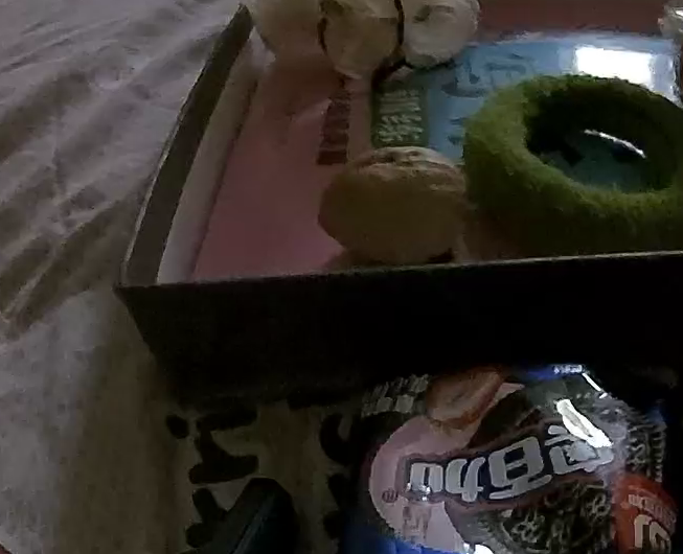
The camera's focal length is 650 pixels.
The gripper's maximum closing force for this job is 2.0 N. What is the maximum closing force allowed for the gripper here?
The maximum closing force is 2.0 N.
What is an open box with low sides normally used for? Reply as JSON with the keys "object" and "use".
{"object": "open box with low sides", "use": "holding and organising small items"}
Need the farther of the spot at pixel x=313, y=7 and the spot at pixel x=614, y=405 from the camera.
The farther one is the spot at pixel x=313, y=7.
is the camera less than 20 cm away from the dark tray at x=600, y=305
Write 1 for yes and 0 for no.
1
How far is the blue cookie packet at x=517, y=525 from me, looking through this camera?
Its depth is about 8.9 cm.
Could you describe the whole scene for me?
Several objects sit in and around an open container on a pale, wrinkled cloth in dim light. Inside it are a fuzzy green ring, a rounded brown object, some whitish items and printed packaging in pink and blue. A shiny packet with cookie pictures lies in front, near some dark lettering on the cloth.
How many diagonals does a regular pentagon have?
A regular pentagon has five diagonals.
